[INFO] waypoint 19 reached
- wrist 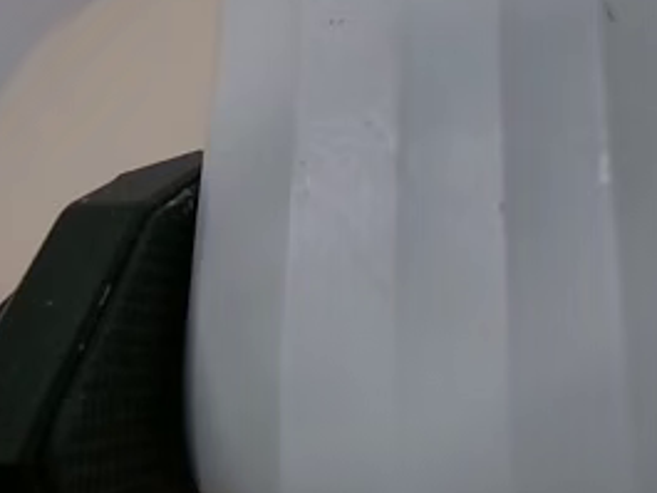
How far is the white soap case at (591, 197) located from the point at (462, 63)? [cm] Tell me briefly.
roughly 1.5 cm

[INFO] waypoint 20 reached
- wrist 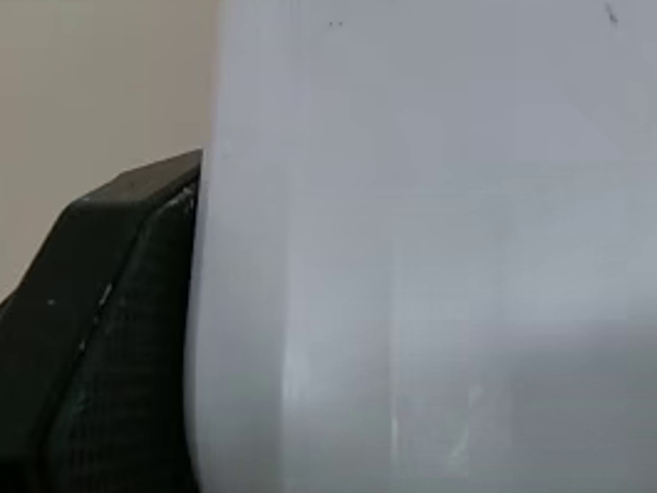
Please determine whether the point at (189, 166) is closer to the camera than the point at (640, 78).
No

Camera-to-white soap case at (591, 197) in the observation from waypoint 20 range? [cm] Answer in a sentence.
I'd estimate 7.0 cm.

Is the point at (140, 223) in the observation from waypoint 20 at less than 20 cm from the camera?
Yes

